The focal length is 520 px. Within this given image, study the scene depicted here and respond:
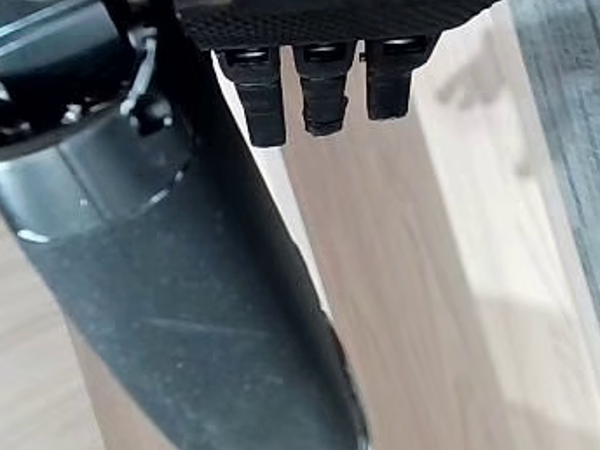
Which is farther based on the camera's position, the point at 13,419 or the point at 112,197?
the point at 13,419

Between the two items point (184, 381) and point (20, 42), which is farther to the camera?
point (184, 381)

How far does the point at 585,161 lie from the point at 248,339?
640mm

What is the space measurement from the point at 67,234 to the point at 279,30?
3.9 cm

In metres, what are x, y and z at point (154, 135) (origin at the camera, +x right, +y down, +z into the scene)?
(-0.018, -0.011, 0.063)

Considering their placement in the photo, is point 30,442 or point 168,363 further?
point 30,442

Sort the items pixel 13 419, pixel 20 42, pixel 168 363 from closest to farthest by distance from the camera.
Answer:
pixel 20 42 < pixel 168 363 < pixel 13 419

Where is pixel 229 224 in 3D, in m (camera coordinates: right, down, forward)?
(-0.010, 0.000, 0.074)

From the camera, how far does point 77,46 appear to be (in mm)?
58

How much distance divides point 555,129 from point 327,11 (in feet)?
2.102

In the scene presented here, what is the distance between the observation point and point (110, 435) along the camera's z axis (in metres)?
0.490

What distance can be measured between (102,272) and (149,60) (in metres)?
0.029

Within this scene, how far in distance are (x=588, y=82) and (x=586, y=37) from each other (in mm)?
49

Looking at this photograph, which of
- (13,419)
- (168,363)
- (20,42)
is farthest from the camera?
(13,419)

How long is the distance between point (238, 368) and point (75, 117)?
0.045 m

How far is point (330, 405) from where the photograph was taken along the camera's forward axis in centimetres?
9.6

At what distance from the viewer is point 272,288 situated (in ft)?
0.269

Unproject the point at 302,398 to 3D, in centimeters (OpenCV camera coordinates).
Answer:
(0.0, 2.9, 9.1)

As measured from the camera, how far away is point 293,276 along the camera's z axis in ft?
0.287

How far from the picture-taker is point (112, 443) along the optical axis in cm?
49.4

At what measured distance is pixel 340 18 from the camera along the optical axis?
6.7 cm

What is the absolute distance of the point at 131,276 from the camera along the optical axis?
7.0 cm

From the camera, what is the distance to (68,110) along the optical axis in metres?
0.064
